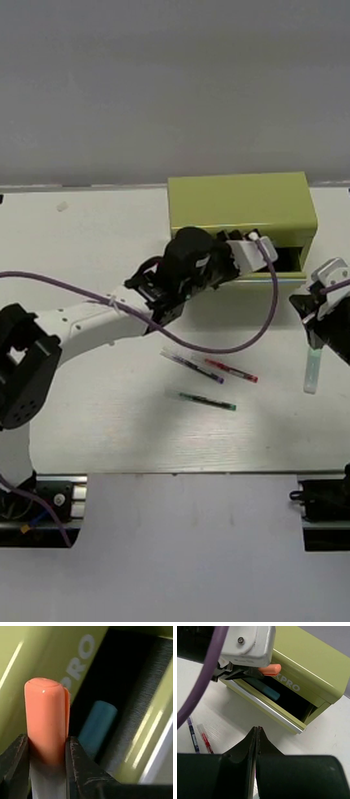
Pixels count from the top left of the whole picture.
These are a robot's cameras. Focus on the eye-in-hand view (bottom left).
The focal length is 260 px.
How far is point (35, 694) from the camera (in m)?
0.120
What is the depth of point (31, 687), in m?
0.122
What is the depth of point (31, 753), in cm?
13.6
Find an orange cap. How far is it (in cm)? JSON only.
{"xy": [47, 718], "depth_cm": 12.3}
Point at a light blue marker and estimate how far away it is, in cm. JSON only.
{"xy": [95, 726], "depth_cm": 23.1}
